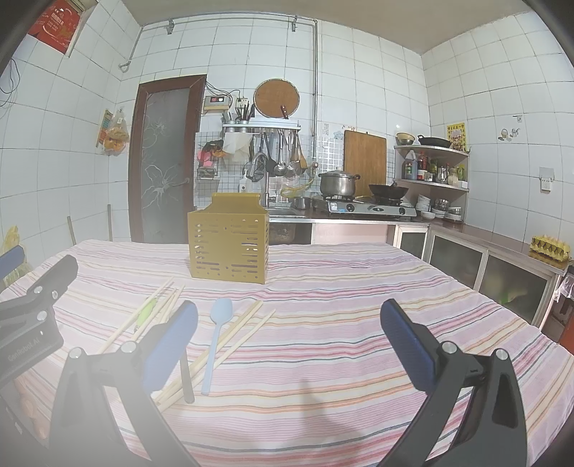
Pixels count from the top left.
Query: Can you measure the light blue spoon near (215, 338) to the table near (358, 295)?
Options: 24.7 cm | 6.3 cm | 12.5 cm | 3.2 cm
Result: 24.7 cm
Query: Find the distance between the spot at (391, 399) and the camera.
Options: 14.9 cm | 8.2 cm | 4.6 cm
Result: 14.9 cm
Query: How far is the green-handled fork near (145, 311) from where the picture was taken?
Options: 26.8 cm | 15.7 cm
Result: 26.8 cm
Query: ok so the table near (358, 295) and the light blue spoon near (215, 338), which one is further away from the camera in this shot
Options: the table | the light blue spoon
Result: the table
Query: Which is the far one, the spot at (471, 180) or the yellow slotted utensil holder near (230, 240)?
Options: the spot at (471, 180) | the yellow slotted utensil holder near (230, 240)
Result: the spot at (471, 180)
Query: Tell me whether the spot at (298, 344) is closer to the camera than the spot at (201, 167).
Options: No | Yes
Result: Yes
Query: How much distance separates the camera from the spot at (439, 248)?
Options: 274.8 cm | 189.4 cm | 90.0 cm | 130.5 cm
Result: 130.5 cm
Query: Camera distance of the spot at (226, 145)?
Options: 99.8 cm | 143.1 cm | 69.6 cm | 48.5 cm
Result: 143.1 cm
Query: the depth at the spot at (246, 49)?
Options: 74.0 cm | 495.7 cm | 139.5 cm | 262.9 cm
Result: 139.5 cm
